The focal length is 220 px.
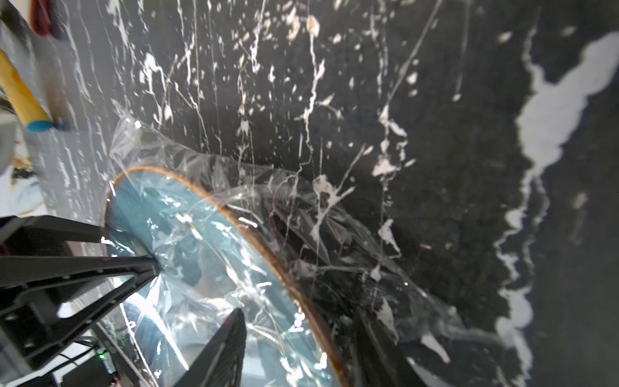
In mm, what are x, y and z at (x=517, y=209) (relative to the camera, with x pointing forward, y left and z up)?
(61, -61, -3)

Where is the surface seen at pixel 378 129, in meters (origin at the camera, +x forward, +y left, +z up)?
(0.076, -0.028, 0.022)

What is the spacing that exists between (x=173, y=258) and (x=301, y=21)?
15.0 cm

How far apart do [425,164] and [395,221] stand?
21mm

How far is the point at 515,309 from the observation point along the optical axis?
0.066 metres

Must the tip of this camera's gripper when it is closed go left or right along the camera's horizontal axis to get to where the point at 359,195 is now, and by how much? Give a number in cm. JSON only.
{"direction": "right", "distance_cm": 2.3}

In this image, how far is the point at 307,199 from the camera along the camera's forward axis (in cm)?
9.8

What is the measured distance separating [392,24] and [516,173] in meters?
0.054

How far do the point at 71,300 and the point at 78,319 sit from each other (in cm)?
2.4

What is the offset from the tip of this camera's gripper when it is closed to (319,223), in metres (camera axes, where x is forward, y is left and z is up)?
(0.002, -0.008, 0.039)

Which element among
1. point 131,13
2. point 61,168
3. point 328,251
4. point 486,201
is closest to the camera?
point 486,201

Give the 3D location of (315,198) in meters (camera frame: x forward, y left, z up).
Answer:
(0.095, -0.007, -0.001)

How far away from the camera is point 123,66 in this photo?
15.5 cm

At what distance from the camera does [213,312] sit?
142mm

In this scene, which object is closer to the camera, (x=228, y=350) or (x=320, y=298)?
(x=228, y=350)

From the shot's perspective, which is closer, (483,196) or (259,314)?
(483,196)

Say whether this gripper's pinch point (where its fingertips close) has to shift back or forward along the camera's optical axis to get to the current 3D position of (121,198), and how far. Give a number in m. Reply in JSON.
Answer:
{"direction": "forward", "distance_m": 0.055}

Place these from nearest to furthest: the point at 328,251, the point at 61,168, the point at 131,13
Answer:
1. the point at 328,251
2. the point at 131,13
3. the point at 61,168

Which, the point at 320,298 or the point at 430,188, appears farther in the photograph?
the point at 320,298

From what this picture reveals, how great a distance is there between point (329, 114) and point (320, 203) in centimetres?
3.4

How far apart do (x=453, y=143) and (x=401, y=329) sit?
6.9 cm

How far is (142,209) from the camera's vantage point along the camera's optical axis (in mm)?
144

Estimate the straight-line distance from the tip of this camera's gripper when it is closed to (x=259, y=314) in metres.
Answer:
0.033

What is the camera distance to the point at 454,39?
2.37 inches

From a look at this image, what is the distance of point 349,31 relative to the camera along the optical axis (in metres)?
0.074

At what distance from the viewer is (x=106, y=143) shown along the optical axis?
7.90 inches

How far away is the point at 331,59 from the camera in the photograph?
3.11 inches
